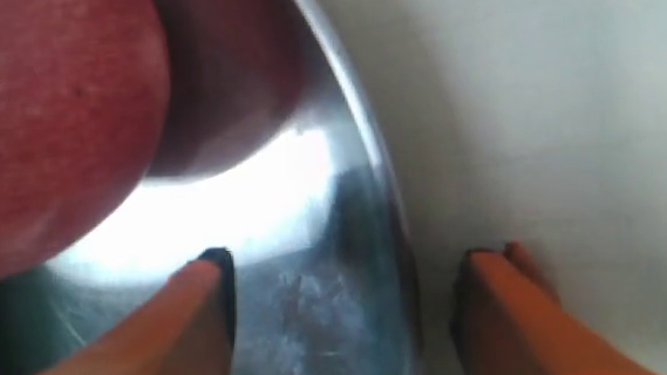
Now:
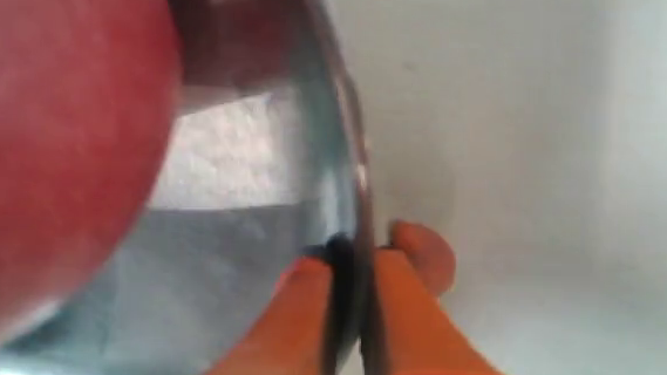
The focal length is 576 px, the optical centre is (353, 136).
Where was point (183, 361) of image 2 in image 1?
out of view
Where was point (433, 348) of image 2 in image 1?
on the gripper
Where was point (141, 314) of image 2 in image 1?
out of view
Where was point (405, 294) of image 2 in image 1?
on the gripper
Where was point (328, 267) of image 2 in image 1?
on the gripper
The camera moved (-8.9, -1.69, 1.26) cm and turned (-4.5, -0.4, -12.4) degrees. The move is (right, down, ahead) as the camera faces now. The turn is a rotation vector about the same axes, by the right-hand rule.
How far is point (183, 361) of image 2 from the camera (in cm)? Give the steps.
In image 1: out of view, so can't triangulate
Depth by eye ~ 15.1 cm
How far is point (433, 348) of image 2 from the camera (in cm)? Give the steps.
In image 1: it moves with the camera, so can't triangulate
Depth by eye ~ 7.9 cm
